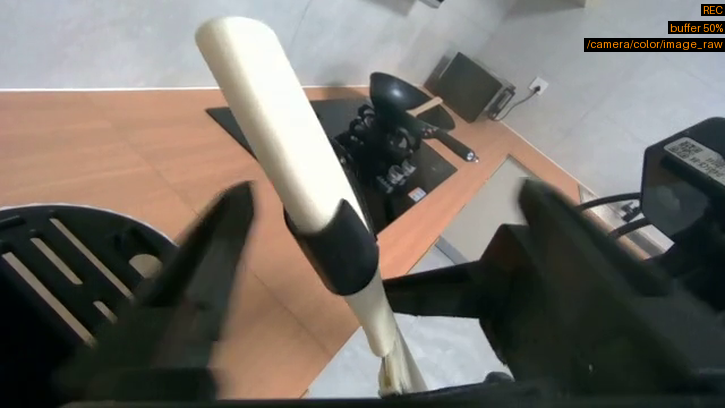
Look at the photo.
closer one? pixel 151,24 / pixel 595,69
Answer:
pixel 151,24
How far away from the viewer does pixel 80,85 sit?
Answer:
0.588 meters
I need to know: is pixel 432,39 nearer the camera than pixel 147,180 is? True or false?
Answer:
false
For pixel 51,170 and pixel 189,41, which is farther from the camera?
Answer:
pixel 189,41
